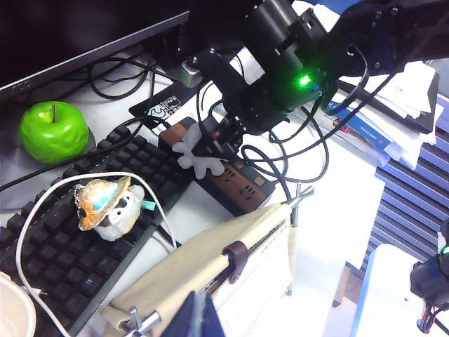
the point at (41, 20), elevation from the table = 7.9 in.
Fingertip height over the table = 12.0 in.
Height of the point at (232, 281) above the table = 5.1 in.
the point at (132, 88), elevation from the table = 0.0 in.
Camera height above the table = 15.8 in.
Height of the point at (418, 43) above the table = 12.2 in.
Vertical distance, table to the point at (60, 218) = 1.8 in.
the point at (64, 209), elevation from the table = 1.8 in.
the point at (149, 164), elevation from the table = 1.6 in.
